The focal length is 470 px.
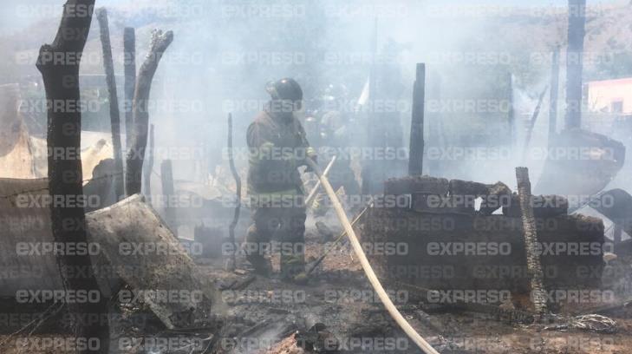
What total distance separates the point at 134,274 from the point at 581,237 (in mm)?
5287

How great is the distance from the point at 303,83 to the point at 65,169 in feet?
52.5

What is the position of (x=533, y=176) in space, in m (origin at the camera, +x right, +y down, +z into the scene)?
(5.58, -0.01, 11.98)

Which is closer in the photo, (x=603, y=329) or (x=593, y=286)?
(x=603, y=329)

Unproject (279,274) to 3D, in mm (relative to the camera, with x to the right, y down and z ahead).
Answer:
(-538, 1440, 6898)

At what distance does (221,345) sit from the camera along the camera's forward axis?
453 cm

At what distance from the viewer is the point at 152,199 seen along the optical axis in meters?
9.34

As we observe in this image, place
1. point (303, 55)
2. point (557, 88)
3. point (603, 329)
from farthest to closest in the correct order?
point (303, 55)
point (557, 88)
point (603, 329)

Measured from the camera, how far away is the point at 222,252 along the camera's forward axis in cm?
802

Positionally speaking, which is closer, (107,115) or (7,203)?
(7,203)

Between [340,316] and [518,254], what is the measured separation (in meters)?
2.42

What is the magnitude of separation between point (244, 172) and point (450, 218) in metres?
11.8

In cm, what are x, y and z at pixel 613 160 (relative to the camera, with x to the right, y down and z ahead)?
(549, -30, 862)

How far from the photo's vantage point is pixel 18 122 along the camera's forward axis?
962 cm

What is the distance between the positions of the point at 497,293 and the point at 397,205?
5.35 ft

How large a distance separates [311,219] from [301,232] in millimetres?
4065

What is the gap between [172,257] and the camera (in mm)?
5172

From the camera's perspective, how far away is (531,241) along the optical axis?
5375 mm

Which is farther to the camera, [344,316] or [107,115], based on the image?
[107,115]

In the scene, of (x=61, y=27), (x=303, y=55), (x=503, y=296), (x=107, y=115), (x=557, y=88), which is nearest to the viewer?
(x=61, y=27)

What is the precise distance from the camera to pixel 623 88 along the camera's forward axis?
27.6 meters

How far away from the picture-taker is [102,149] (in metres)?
7.80

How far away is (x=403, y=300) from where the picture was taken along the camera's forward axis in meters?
5.57
